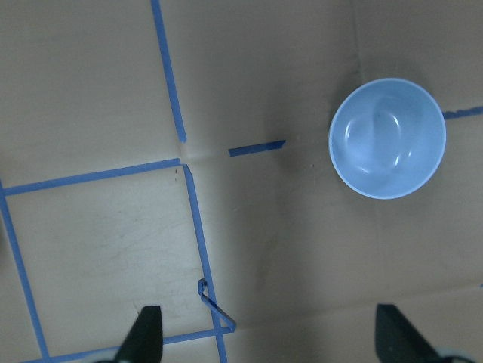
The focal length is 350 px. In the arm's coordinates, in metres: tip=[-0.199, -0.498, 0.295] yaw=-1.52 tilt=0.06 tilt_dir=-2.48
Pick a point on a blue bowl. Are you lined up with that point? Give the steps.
Blue bowl: pixel (388, 128)
Spot straight below the gripper: (245, 192)
Offset right in the image ≈ 0.180 m
Offset up in the image ≈ 0.081 m
Image right, in the arm's axes = (cos(yaw), sin(yaw)) = (cos(-1.52), sin(-1.52)) = (0.051, -0.999)
Image up, in the arm's axes = (-sin(yaw), cos(yaw)) = (0.999, 0.051)
Move = offset right × image right + offset up × image up = 0.180 × (0.051, -0.999) + 0.081 × (0.999, 0.051) = (0.090, -0.176) m
Goal = tip + move = (-0.199, -0.498) + (0.090, -0.176) = (-0.109, -0.674) m
Distance to move = √(0.090² + (-0.176)²) = 0.198 m
Lined up (within 0.02 m)? 0.198 ≥ 0.02, so no
